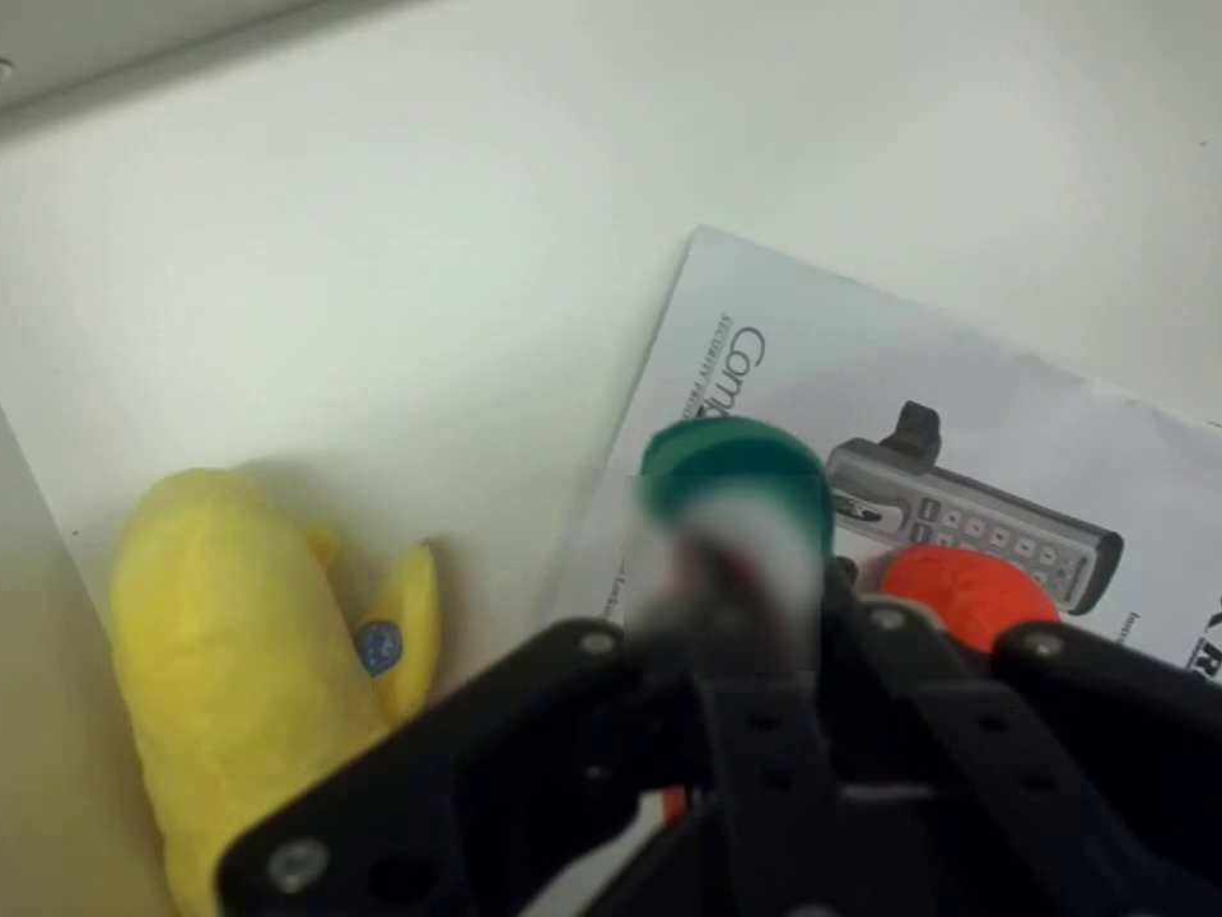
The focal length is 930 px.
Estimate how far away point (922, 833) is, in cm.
9.1
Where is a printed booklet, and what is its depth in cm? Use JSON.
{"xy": [1197, 498], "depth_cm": 27.2}
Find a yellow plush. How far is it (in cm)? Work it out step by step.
Location: (228, 636)
Edge pixels: (128, 712), (440, 632)
Span in pixels = sqrt((440 - 128)^2 + (712 - 632)^2) = 322 px
Physical span: about 7.1 cm
Depth = focal length * physical span / span in pixels = 930 * 7.1 / 322 = 20.5 cm
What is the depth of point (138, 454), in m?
0.24
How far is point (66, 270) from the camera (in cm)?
23.5
